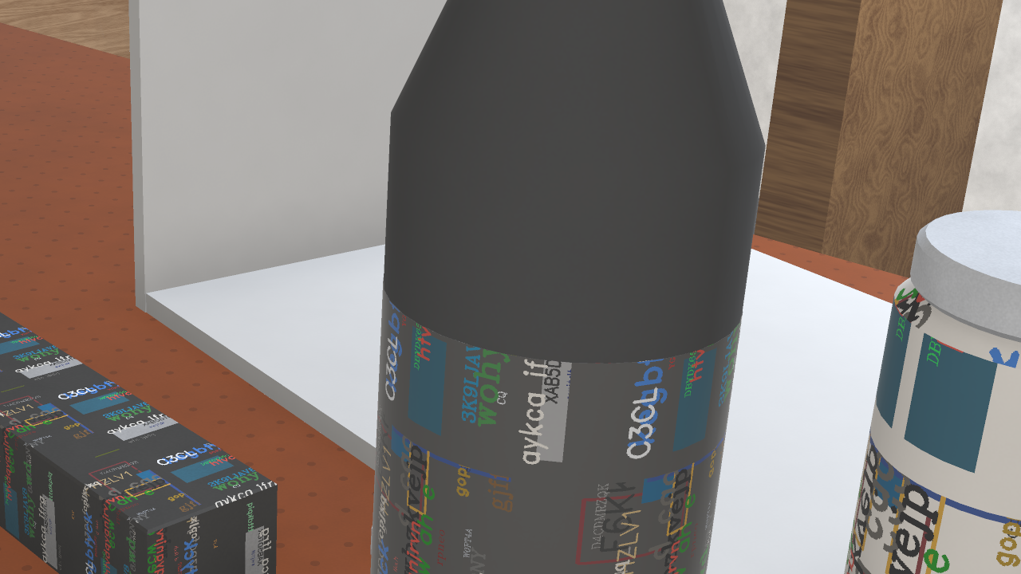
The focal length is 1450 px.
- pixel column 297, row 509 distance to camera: 0.508 metres
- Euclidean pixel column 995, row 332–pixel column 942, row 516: 0.053 metres
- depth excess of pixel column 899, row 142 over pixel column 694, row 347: 1.469 metres
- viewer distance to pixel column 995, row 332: 0.371 metres
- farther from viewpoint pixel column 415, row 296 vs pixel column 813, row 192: Pixel column 813, row 192
